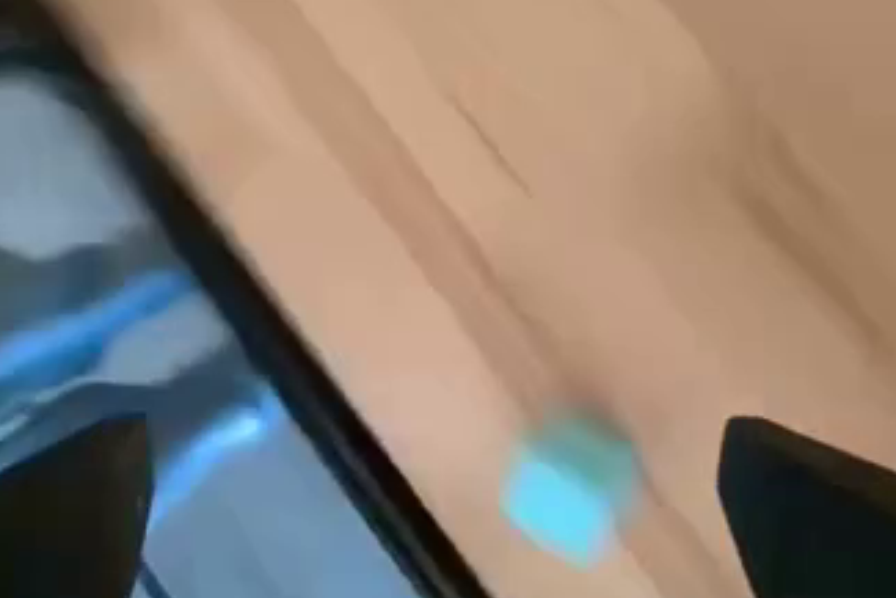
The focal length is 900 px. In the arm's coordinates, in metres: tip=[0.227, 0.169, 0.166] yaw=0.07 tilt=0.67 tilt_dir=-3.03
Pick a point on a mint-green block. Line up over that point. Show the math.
Mint-green block: at (577, 478)
Spot straight below the gripper: (814, 168)
Error right in the picture ≈ -0.055 m
Error up in the picture ≈ -0.119 m
Picture right, in the arm's axes = (cos(yaw), sin(yaw)) = (cos(0.07), sin(0.07)) = (0.998, 0.070)
Picture up, in the arm's axes = (-sin(yaw), cos(yaw)) = (-0.070, 0.998)
Move = error right × picture right + error up × picture up = -0.055 × (0.998, 0.070) + (-0.119) × (-0.070, 0.998) = (-0.047, -0.123) m
Target = tip + move = (0.227, 0.169) + (-0.047, -0.123) = (0.180, 0.046) m
Distance to move = √((-0.047)² + (-0.123)²) = 0.132 m
Already lined up (within 0.02 m)? 0.132 ≥ 0.02, so no
